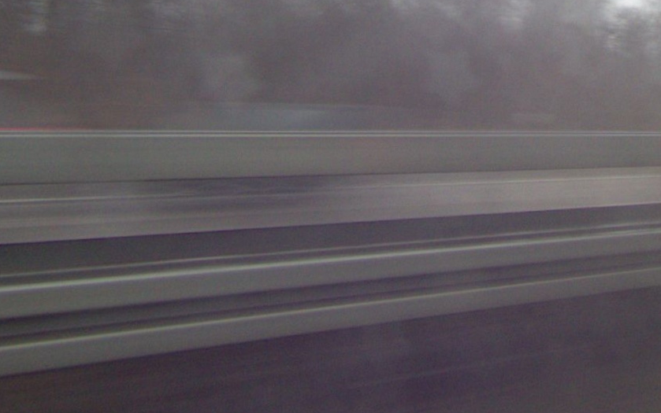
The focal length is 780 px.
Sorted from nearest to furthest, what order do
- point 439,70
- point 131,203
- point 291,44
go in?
point 131,203, point 439,70, point 291,44

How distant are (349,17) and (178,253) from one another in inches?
1141

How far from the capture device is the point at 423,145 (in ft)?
12.3

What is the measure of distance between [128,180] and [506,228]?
2279 millimetres

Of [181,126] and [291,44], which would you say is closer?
[181,126]

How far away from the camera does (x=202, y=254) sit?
3854 millimetres

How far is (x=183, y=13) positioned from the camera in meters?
29.2

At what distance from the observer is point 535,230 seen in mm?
4420

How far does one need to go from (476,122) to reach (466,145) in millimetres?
223

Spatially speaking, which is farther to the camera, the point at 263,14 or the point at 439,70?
the point at 263,14

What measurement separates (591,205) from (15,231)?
9.70ft

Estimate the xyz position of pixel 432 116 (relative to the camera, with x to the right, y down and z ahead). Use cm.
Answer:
(53, -44, 398)

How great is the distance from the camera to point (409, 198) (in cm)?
390

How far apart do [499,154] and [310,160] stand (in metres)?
1.04

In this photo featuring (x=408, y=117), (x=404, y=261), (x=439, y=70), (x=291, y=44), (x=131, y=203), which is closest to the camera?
(x=131, y=203)

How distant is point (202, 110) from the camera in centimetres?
340

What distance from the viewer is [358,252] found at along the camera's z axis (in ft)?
12.9

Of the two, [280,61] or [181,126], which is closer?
[181,126]

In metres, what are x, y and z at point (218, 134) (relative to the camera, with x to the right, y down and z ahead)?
(-0.49, -0.31, 3.52)

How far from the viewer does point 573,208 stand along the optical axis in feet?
14.8

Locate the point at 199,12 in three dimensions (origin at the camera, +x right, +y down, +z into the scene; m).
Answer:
(-4.86, -7.00, 29.42)

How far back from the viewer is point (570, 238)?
158 inches

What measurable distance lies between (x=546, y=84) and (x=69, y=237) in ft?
116
